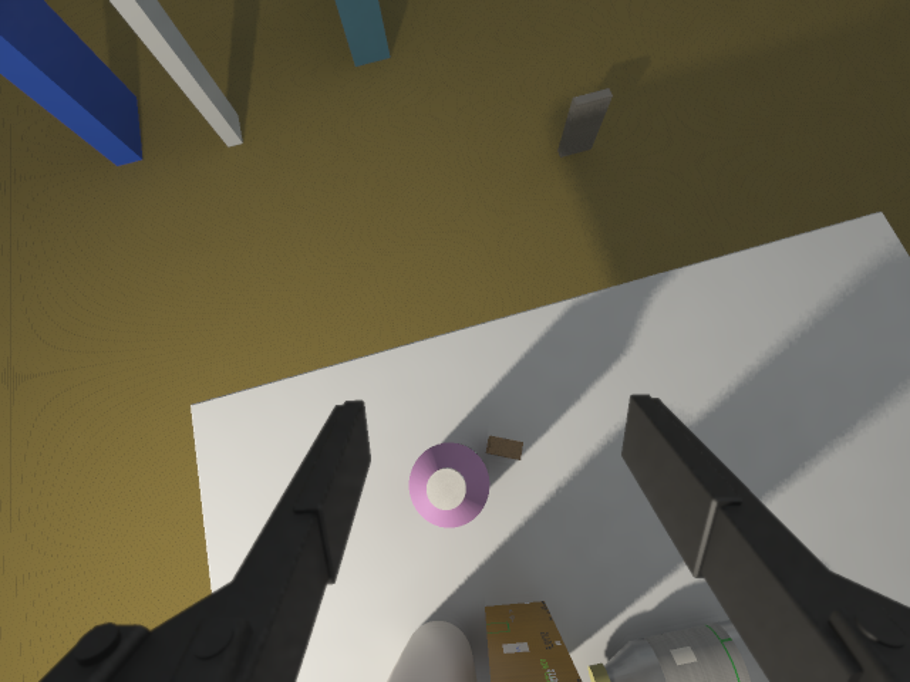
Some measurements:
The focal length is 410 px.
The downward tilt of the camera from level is 75 degrees.
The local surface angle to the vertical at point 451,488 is 90 degrees.
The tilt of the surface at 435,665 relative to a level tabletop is 87 degrees.
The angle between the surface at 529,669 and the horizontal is 90 degrees.
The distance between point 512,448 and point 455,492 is 0.104 metres.
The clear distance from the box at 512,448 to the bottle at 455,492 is 0.008 metres.
